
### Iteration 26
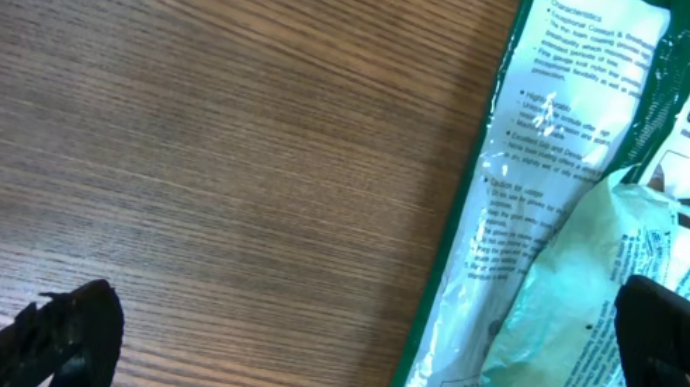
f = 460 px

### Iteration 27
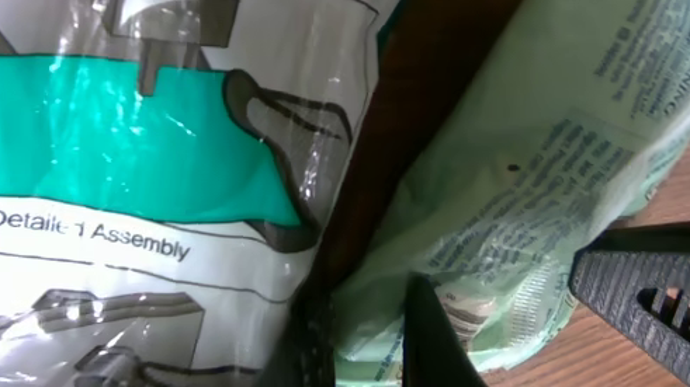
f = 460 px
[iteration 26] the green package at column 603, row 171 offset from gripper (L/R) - 8.5 centimetres right
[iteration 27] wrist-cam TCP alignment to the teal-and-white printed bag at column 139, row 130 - 3.0 centimetres left, then 4.7 centimetres up
